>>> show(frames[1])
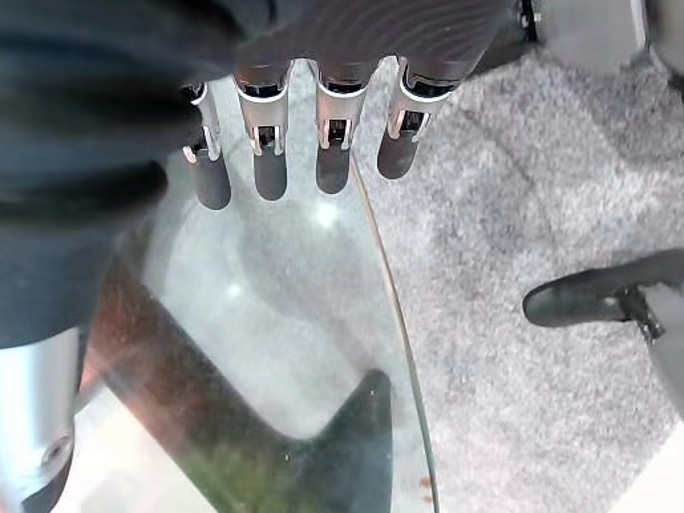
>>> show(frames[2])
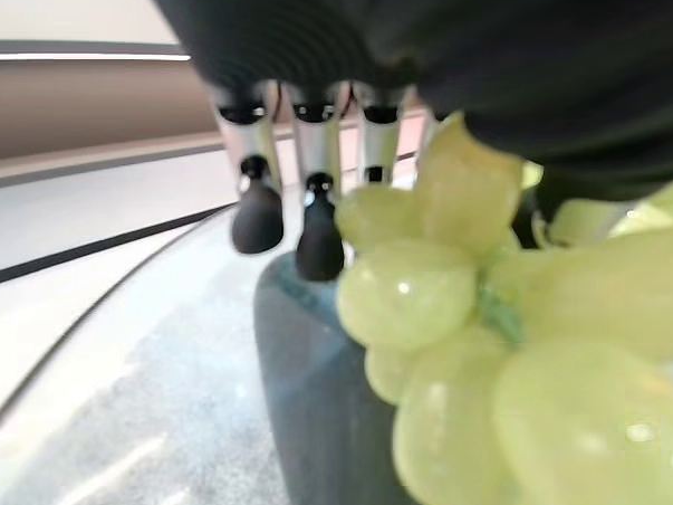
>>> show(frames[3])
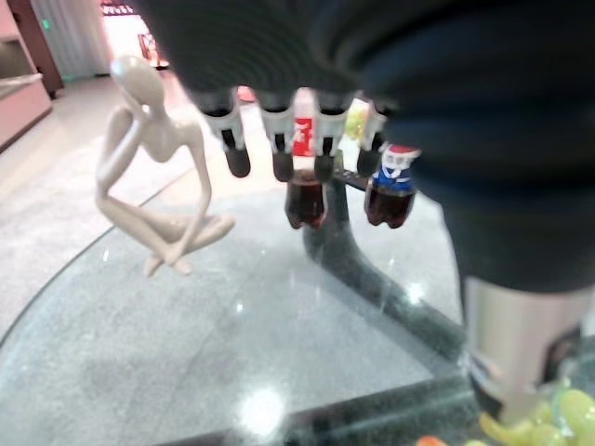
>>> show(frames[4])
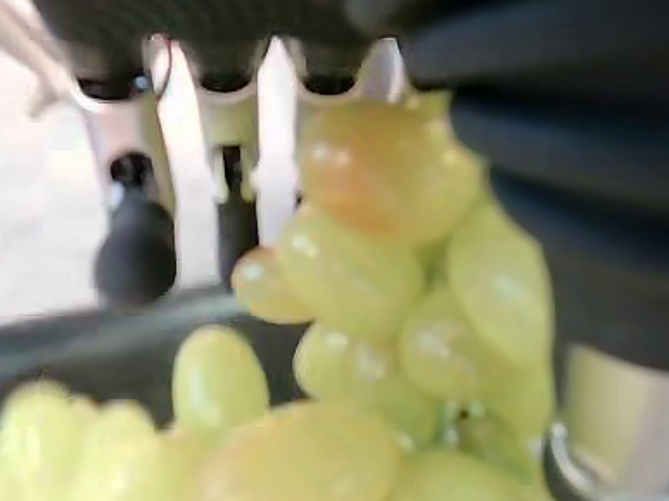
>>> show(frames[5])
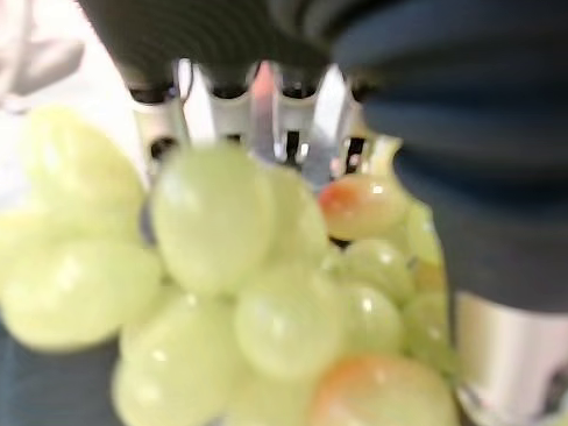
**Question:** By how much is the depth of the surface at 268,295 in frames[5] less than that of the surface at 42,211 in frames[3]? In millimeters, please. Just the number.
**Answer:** 1061

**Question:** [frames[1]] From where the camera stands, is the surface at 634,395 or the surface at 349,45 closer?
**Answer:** surface at 349,45

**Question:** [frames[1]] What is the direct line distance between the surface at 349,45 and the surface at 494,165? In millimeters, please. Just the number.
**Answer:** 539

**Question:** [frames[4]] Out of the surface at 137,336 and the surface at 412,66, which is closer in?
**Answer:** surface at 412,66

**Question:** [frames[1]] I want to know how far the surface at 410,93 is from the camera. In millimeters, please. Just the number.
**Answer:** 118

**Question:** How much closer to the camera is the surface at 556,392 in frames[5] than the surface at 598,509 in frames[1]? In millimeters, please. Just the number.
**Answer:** 685

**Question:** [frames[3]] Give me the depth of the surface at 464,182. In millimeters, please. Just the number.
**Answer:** 49

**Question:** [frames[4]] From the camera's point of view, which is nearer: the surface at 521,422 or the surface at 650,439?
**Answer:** surface at 650,439

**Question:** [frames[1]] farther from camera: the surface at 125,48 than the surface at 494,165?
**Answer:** no

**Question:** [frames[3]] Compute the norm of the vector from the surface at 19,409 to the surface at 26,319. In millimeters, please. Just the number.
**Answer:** 91

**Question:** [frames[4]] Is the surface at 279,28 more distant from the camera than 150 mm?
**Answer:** no

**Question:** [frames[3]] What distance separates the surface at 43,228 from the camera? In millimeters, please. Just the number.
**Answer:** 1051

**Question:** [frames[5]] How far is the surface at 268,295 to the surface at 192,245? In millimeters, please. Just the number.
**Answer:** 22

